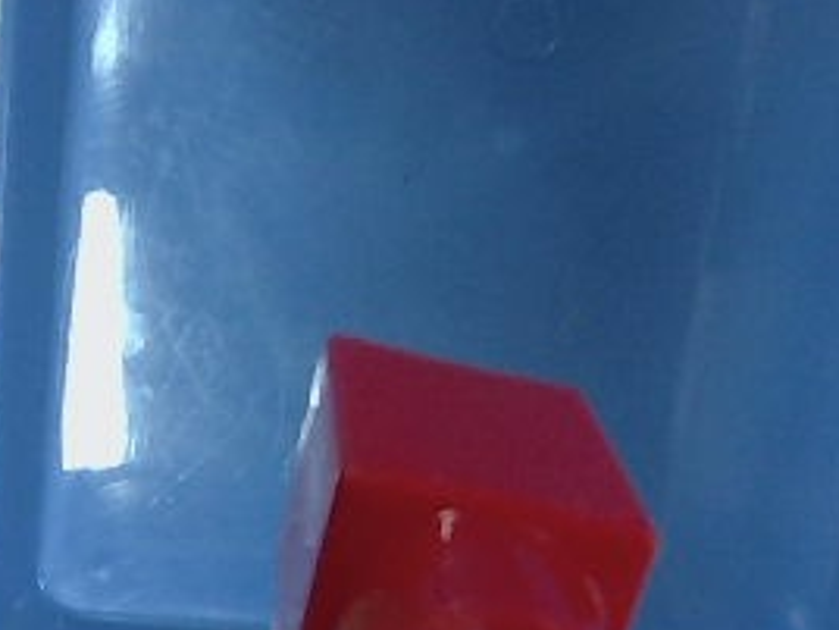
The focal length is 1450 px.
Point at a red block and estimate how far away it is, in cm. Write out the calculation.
Position in the image: (468, 543)
Edges: (279, 595), (628, 626)
Span in the image = √((628 − 279)² + (626 − 595)²) = 350 px
Actual span ≈ 3.7 cm
Depth = focal length × actual span ÷ span in the image = 1450 × 3.7 ÷ 350 = 15.3 cm
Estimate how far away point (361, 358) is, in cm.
18.1
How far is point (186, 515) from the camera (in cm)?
35.8
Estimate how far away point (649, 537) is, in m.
0.151
